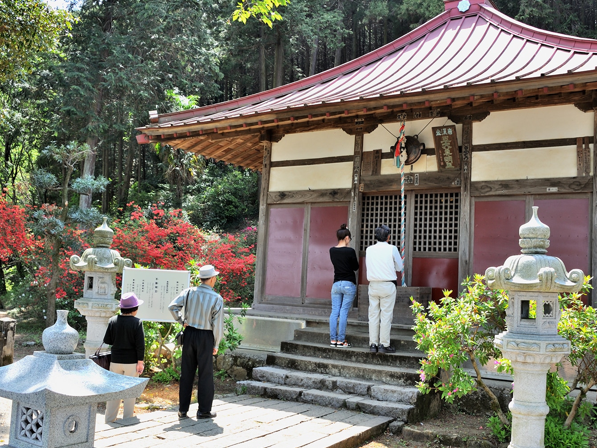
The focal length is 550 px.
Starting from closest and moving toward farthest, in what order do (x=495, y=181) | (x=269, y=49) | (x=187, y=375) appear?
(x=187, y=375) → (x=495, y=181) → (x=269, y=49)

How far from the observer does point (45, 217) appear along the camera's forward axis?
44.7 feet

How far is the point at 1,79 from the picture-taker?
8659 mm

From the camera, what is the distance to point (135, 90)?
21319 mm

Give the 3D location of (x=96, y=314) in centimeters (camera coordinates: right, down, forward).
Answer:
(-271, 122, 733)

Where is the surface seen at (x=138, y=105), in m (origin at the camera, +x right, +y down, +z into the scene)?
(-6.53, -4.83, 22.39)

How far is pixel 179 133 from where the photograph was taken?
10.2m

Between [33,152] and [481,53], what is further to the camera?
[33,152]

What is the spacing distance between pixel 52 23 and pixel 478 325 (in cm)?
775

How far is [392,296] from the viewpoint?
307 inches

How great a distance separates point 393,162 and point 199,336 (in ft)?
16.1

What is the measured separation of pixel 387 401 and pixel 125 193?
76.2ft

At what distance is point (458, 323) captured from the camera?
6.03 meters

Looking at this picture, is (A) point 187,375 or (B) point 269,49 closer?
(A) point 187,375

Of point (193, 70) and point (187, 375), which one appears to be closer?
point (187, 375)

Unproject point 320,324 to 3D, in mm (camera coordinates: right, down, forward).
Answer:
(372, 1748, 9617)

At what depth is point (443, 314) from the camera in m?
6.24

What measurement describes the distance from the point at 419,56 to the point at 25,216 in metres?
10.6

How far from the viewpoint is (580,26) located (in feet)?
81.9

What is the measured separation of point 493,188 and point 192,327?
5234mm

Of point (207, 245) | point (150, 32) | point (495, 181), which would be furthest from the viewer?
point (150, 32)

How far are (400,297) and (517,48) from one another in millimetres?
4789

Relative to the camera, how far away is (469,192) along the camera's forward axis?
9031 millimetres
